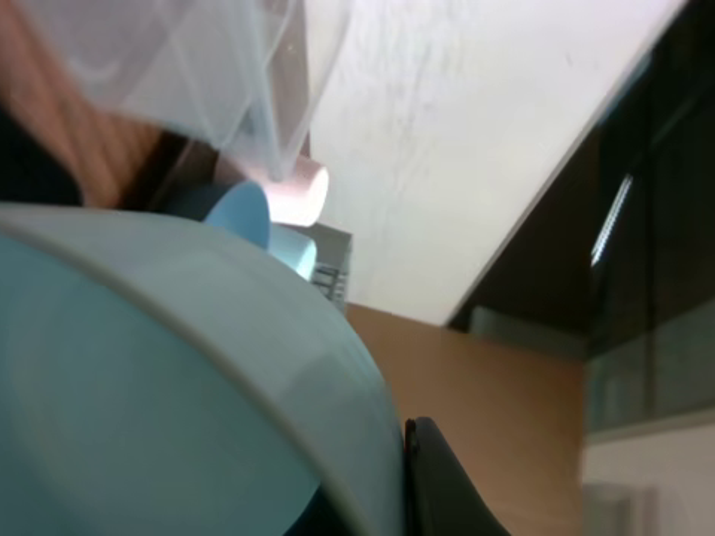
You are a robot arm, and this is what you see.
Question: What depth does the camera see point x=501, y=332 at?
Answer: It's roughly 1.306 metres from the lens.

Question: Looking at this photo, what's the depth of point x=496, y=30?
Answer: Depth: 0.489 metres.

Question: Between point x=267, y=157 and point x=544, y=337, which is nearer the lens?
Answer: Point x=267, y=157 sits closer.

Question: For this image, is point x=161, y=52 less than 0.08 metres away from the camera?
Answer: nope

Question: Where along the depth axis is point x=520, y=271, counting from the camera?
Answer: That's 1.134 metres.

